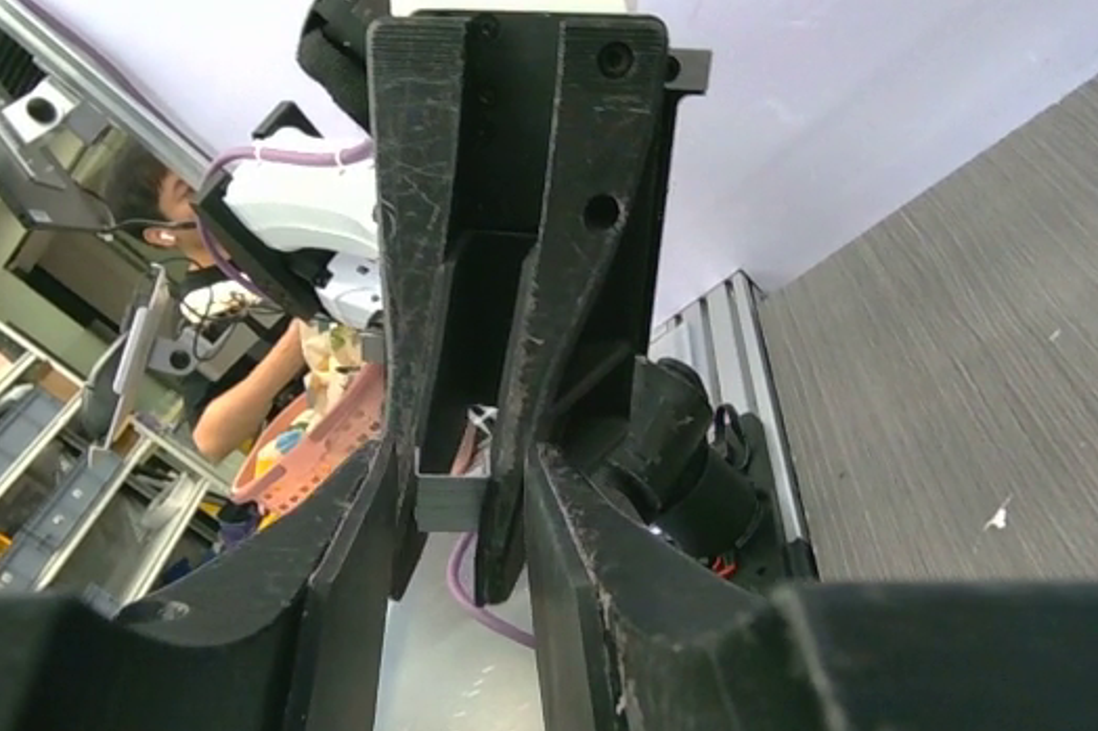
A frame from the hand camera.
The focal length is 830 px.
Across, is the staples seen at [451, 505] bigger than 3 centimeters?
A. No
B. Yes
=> A
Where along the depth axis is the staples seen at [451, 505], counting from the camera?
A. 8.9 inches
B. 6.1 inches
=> B
